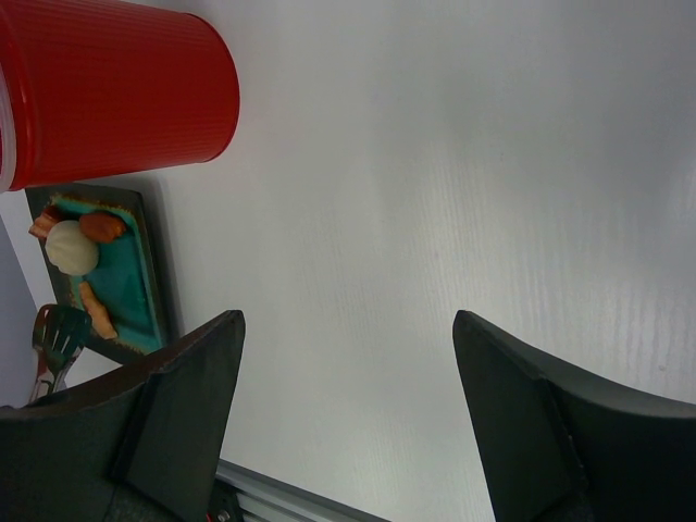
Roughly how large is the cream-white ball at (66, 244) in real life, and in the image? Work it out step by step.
Physical size ≈ 5.7 cm
Opposite edges: (52, 227), (89, 271)
Size in pixels = √((89 - 52)² + (271 - 227)²) = 57 px
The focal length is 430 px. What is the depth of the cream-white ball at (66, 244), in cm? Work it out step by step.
Distance = focal length · physical size / size in pixels = 430 · 5.7 / 57 = 43.0 cm
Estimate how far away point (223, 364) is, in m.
0.126
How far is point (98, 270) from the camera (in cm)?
46.3
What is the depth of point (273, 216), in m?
0.317
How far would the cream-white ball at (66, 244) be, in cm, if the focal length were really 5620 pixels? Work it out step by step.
Distance = focal length · physical size / size in pixels = 5620 · 5.7 / 57 = 562.0 cm
